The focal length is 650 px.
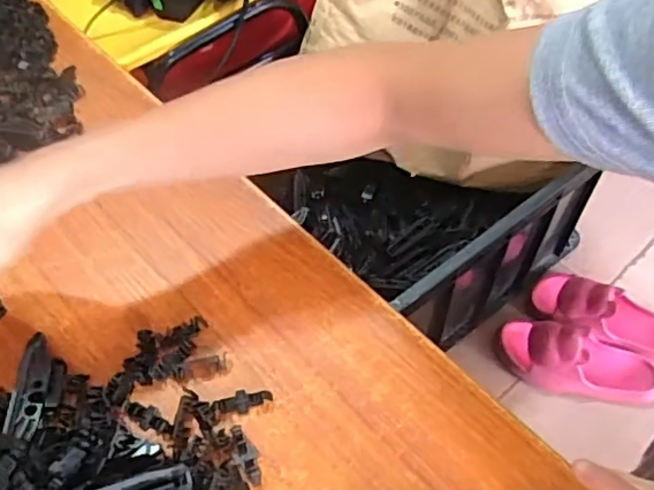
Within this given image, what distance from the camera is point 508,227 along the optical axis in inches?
30.18

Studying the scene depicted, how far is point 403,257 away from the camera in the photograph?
0.852 metres

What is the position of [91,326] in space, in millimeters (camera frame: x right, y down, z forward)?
(-154, 53, 420)

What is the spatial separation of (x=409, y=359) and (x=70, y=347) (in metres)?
0.215

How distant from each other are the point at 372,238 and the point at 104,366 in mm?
530

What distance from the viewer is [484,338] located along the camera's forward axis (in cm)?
104.1

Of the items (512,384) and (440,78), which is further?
(512,384)

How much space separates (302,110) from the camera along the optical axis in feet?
1.188

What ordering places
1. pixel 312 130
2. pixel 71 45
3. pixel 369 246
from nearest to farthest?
pixel 312 130 → pixel 71 45 → pixel 369 246

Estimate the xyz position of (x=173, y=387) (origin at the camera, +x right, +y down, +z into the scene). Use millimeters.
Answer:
(-94, 87, 393)

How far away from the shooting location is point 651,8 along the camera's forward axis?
0.792ft

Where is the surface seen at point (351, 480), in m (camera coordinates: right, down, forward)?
(0.014, 0.132, 0.361)

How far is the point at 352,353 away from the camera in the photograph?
1.324 feet

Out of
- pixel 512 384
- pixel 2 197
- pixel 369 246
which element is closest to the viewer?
pixel 2 197

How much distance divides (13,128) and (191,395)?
0.859ft

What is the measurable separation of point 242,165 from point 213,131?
3.0 cm

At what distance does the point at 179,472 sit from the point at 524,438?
0.638 ft

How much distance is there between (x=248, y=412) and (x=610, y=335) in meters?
0.805

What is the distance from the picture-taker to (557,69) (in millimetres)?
275

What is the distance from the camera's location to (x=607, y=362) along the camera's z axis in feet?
3.247

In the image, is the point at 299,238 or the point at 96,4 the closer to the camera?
the point at 299,238

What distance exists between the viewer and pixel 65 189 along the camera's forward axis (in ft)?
1.107
